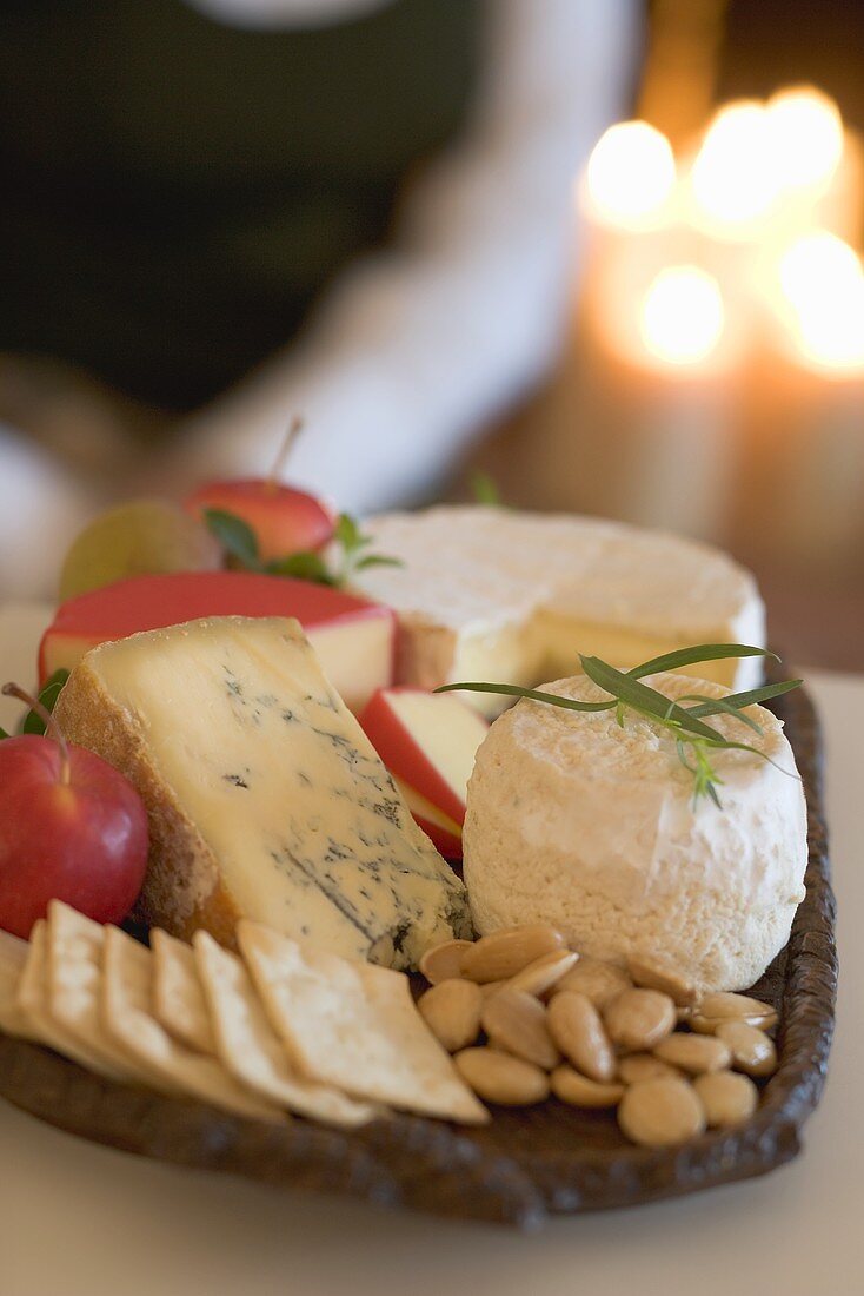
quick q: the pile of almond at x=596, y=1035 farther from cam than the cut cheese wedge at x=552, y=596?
no
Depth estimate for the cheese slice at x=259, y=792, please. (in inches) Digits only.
19.4
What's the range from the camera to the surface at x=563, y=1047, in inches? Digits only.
17.3
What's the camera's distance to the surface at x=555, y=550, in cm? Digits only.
74.5
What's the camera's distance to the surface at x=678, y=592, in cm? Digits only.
70.2
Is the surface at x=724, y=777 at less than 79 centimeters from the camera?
yes
